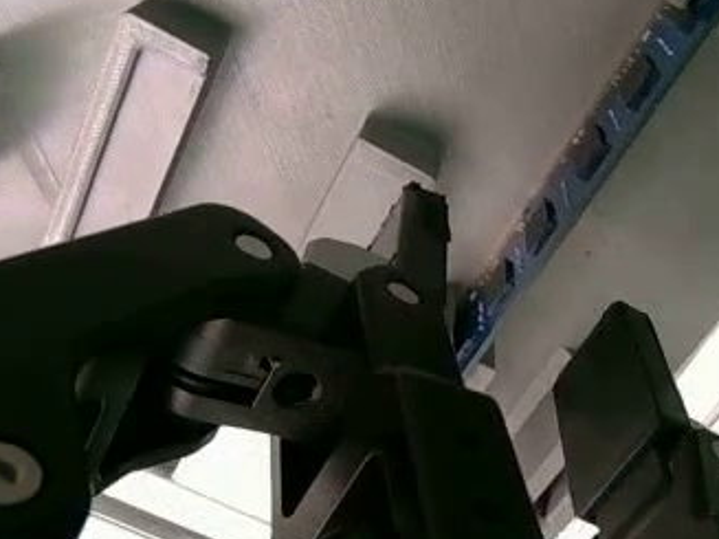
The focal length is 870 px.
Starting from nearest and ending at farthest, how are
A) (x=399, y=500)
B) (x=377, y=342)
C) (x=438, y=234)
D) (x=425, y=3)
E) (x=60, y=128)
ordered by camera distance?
(x=399, y=500) < (x=377, y=342) < (x=438, y=234) < (x=425, y=3) < (x=60, y=128)

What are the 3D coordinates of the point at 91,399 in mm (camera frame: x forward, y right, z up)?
(89, -27, -13)

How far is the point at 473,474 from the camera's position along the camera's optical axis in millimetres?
86

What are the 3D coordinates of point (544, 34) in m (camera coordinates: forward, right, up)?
(0.167, 0.035, 0.045)

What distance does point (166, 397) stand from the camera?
103 millimetres

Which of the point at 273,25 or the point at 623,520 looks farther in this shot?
the point at 273,25

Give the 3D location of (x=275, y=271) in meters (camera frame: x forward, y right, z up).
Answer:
(0.112, -0.010, 0.000)

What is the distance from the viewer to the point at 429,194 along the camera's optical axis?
0.152 metres

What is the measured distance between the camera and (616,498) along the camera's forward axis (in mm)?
124

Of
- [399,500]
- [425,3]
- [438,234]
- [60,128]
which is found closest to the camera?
[399,500]

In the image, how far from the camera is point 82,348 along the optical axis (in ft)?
0.285

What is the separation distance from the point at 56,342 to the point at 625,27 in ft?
0.404

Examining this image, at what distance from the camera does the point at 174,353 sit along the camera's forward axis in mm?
102

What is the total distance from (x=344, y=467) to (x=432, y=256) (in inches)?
1.72

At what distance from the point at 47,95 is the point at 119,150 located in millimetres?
20

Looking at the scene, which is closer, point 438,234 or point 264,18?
point 438,234

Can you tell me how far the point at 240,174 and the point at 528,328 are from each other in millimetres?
71

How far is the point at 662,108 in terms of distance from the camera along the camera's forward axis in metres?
0.170

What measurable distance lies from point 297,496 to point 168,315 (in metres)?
0.030

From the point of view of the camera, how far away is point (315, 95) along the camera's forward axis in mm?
178

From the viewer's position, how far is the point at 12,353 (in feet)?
0.270

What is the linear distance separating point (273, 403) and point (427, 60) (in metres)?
0.090

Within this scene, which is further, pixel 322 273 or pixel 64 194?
pixel 64 194
